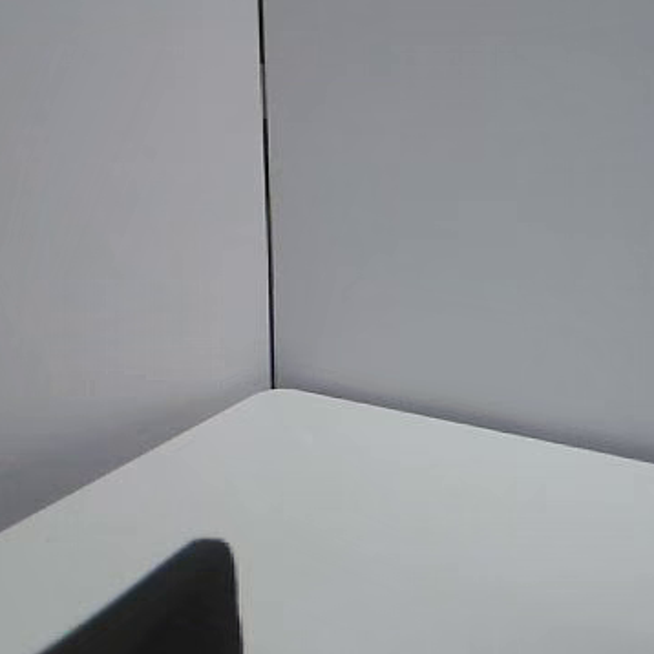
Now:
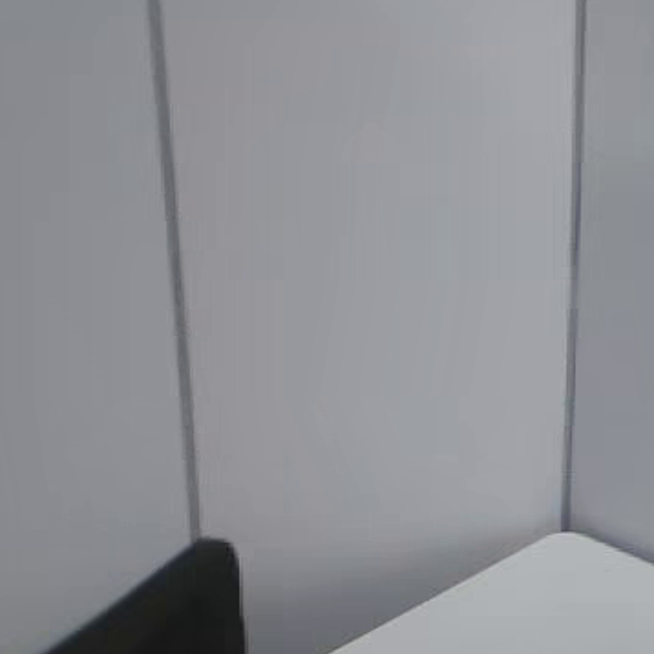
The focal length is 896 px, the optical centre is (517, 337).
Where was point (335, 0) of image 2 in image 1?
out of view
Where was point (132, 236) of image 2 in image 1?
out of view
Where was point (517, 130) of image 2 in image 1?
out of view
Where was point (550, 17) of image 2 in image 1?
out of view
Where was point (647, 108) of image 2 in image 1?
out of view
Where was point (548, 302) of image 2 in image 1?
[220, 100]
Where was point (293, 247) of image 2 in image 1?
out of view
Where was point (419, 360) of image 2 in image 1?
[42, 158]
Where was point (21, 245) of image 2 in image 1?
out of view
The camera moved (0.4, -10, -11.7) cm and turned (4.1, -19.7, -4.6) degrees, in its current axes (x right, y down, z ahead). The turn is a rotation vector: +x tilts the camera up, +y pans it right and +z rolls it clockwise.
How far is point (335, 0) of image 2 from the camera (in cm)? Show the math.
In image 1: out of view, so can't triangulate
Depth ≈ 62.6 cm
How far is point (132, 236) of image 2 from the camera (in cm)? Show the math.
In image 1: out of view, so can't triangulate
Depth ≈ 56.1 cm
